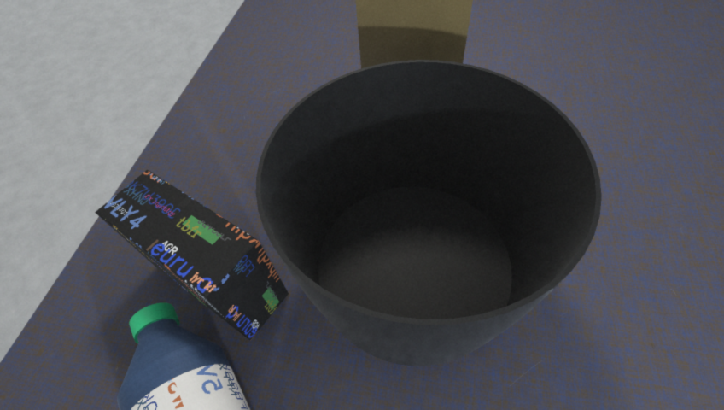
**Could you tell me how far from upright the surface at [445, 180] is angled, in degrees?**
8

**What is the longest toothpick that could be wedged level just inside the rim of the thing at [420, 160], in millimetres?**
186

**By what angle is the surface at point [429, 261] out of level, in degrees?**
0

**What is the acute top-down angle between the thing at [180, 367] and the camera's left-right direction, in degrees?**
56

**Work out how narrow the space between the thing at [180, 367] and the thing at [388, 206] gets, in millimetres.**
69

